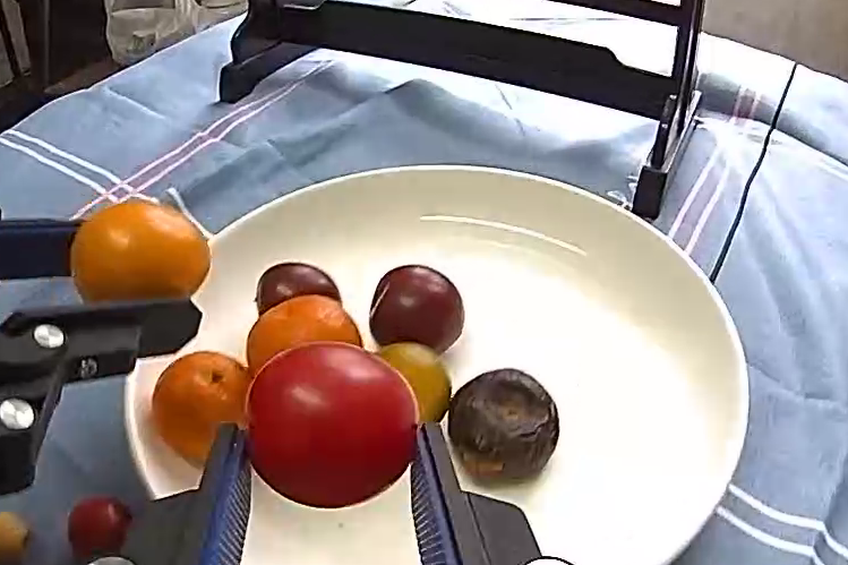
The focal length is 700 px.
Q1. Is `depth(the orange fruit at (138, 250)) - depth(the red tomato at (331, 424))` positive or negative?
[A] positive [B] negative
A1. [A] positive

Q2. If the orange fruit at (138, 250) gets towed away from the middle of the image, which side goes first, right or left?
[A] right [B] left
A2. [B] left

Q3. From the viewpoint of someone looking back toward the camera, is the orange fruit at (138, 250) on their left or right?
[A] left [B] right
A3. [B] right

Q4. If a horizontal line swept down the image from its top edge, which would it touch first, the orange fruit at (138, 250) or the red tomato at (331, 424)?
[A] the orange fruit [B] the red tomato
A4. [A] the orange fruit

